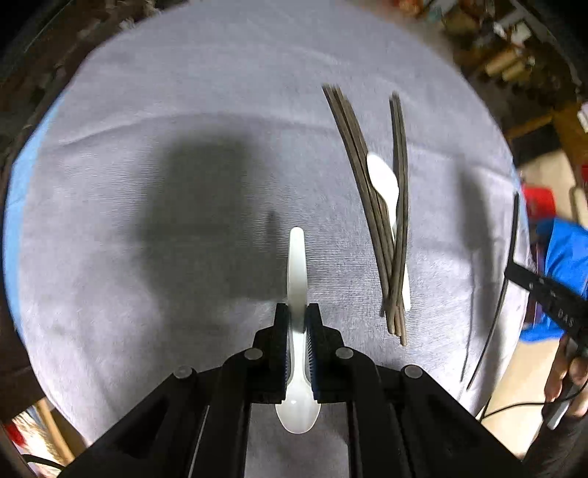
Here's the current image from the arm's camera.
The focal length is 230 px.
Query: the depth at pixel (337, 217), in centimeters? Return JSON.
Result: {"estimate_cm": 11.8}
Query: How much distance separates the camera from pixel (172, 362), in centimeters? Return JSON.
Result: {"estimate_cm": 8.9}
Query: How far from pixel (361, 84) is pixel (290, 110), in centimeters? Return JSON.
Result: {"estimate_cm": 7.5}
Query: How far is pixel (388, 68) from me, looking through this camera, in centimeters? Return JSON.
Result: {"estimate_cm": 15.2}
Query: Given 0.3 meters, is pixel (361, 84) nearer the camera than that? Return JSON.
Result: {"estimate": true}
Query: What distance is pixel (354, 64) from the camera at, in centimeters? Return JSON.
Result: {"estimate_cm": 14.0}
